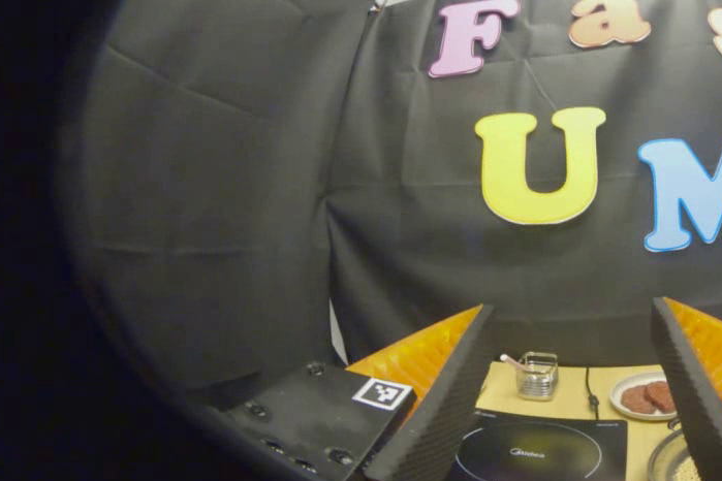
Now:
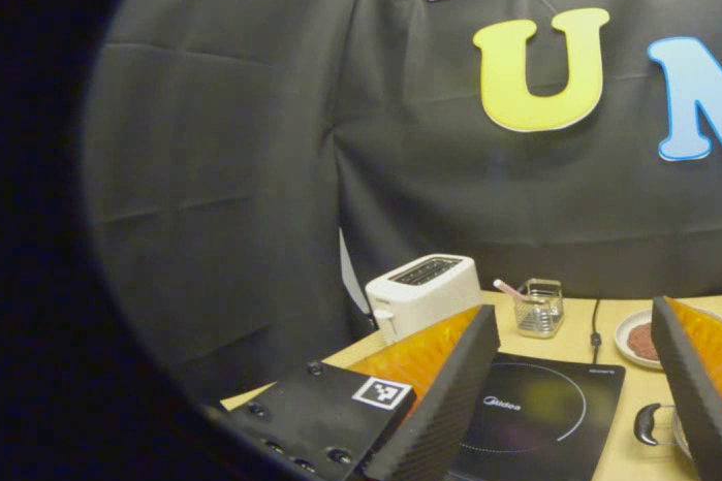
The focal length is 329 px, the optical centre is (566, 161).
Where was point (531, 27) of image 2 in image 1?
[532, 121]
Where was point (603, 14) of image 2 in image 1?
[600, 115]
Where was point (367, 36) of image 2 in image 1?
[365, 104]
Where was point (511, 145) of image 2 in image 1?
[509, 232]
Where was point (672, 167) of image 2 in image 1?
[656, 257]
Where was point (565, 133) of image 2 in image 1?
[561, 227]
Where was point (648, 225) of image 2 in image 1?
[633, 306]
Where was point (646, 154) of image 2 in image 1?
[633, 245]
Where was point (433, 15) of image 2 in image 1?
[434, 94]
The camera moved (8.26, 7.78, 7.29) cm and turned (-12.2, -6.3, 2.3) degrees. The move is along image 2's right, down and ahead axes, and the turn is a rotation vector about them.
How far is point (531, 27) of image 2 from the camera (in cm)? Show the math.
In image 1: (532, 121)
Lens distortion: too large to triangulate
Depth by eye ~ 77.7 cm
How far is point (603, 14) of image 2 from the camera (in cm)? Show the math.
In image 1: (600, 115)
Lens distortion: too large to triangulate
Depth by eye ~ 74.2 cm
